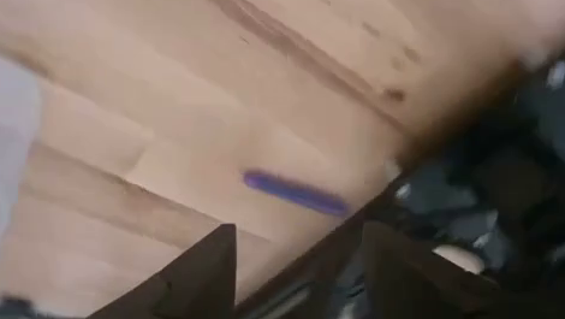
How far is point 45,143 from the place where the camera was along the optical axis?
0.227 metres

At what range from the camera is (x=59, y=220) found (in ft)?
0.891

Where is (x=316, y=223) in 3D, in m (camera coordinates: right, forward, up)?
(0.027, 0.315, -0.052)

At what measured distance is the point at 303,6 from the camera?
0.653 feet

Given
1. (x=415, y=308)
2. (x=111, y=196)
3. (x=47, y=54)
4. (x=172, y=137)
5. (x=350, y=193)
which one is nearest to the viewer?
(x=415, y=308)

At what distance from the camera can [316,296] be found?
0.310 m

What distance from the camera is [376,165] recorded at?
0.280 metres

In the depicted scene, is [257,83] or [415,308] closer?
[415,308]

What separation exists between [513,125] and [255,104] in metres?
0.154

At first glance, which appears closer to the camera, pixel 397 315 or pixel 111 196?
pixel 397 315

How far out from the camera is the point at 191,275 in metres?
0.070

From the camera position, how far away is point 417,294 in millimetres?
75

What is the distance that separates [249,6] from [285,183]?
0.127m

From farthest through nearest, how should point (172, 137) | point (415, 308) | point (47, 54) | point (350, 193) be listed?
1. point (350, 193)
2. point (172, 137)
3. point (47, 54)
4. point (415, 308)

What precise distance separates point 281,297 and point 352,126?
17.8 cm

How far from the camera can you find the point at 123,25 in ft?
0.625

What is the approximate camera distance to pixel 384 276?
0.090 m

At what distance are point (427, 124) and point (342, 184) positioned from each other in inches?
2.82

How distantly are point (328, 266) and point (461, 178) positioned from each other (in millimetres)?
122

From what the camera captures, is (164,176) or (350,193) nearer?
(164,176)

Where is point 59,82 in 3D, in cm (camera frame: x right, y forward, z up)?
(-12.0, 20.4, 4.1)

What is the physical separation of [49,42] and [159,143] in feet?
0.263

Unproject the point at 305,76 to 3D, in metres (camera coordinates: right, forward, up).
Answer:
(0.013, 0.225, 0.047)
